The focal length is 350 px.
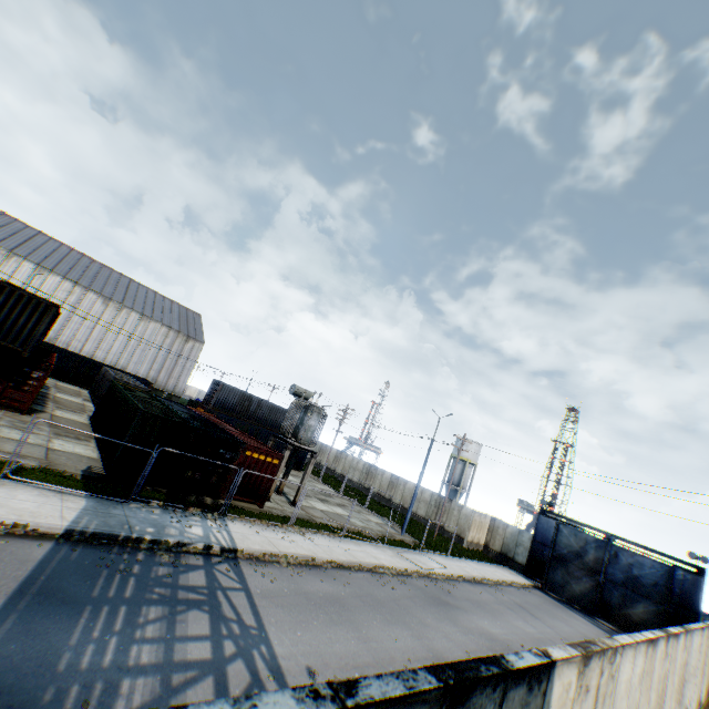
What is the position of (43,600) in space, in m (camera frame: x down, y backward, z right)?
(5.02, -7.22, -6.33)

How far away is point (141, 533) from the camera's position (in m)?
11.2

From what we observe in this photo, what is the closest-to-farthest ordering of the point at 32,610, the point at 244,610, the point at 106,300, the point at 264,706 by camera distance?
1. the point at 264,706
2. the point at 32,610
3. the point at 244,610
4. the point at 106,300

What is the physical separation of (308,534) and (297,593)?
6.41m

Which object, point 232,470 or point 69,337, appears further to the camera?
point 69,337

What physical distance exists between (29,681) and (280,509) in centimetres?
1599

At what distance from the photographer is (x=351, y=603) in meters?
12.8

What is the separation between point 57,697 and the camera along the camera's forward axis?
545 centimetres

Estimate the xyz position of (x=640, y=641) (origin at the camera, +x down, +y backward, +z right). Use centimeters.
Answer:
(613, -756, 611)

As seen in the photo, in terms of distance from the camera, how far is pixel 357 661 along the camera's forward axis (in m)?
9.41

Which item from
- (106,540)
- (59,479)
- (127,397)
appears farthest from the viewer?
(127,397)

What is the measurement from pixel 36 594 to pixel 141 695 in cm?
332

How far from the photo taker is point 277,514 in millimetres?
19484

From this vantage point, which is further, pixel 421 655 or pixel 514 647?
pixel 514 647

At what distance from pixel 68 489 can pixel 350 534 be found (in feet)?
48.8

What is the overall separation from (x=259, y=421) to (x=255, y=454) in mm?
21507

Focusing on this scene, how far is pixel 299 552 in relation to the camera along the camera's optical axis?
1514cm

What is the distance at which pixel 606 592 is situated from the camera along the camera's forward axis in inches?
1092

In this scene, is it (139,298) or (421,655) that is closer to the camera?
(421,655)

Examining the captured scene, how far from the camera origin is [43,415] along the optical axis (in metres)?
20.5

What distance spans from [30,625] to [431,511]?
35446 mm

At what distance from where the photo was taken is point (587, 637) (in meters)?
20.7

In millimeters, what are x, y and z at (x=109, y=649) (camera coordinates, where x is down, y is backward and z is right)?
(5566, -6684, -4626)
